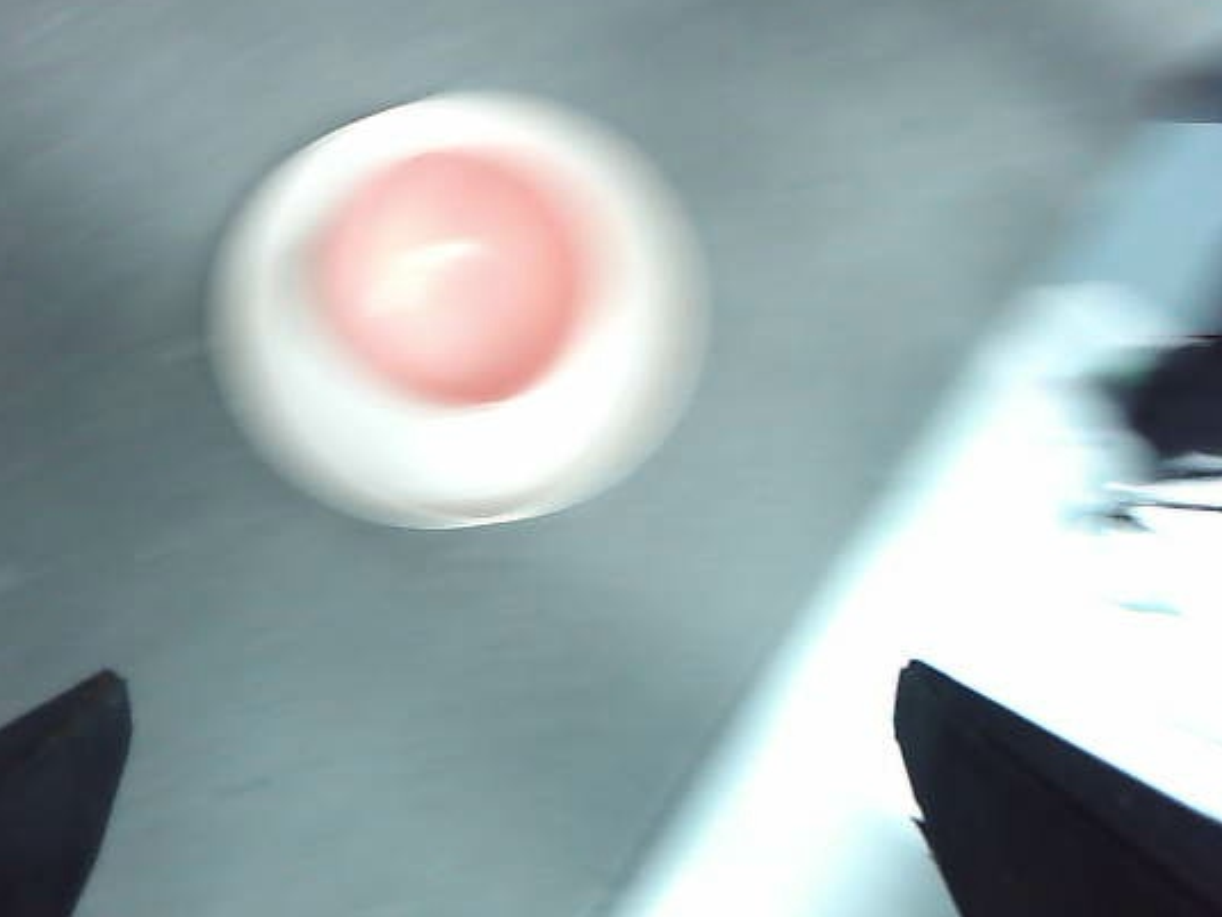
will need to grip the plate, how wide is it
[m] 0.230 m
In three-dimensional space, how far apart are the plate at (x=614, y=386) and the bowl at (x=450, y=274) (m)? 0.093 m
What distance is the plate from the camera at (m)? 0.475 m
